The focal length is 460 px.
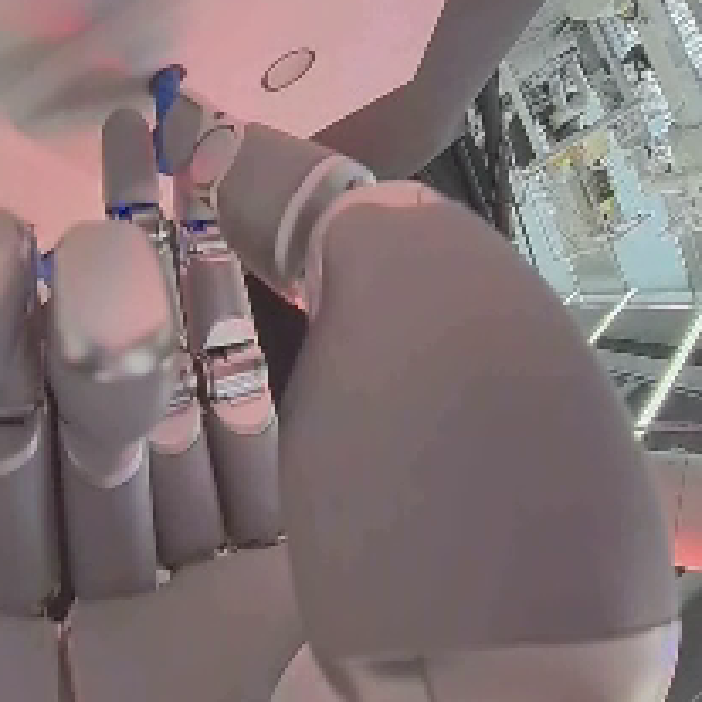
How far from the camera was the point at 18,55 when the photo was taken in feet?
0.251

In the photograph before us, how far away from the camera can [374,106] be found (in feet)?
0.908

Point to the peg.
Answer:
(161, 103)

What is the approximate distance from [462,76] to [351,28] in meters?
0.205

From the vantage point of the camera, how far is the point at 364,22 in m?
0.163

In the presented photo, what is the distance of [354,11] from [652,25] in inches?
109.91

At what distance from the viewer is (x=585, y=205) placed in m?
2.868

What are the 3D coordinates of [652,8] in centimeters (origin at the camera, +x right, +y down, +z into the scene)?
(169.2, -140.9, 189.7)

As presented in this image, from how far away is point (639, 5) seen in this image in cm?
192.9

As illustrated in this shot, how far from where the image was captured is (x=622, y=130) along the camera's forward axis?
8.981ft

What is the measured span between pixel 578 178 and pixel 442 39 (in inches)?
119.83

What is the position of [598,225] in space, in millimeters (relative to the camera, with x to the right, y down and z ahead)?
(1737, -650, 2889)

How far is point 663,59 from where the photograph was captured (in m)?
2.051

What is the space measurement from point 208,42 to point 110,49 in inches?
1.28

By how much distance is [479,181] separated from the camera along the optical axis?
73.5 cm
